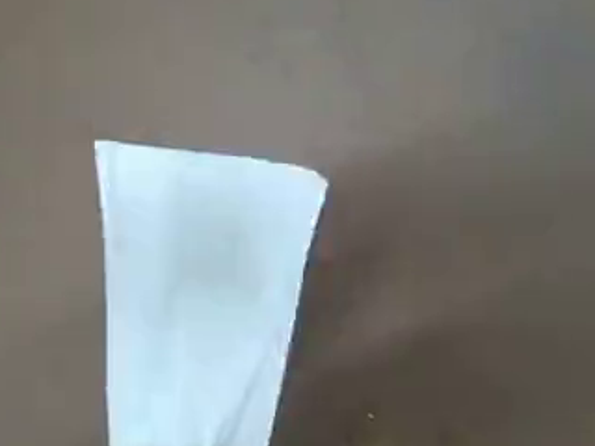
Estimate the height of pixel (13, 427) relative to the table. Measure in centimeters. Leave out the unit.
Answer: 0.0
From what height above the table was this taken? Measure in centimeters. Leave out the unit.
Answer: 28.1
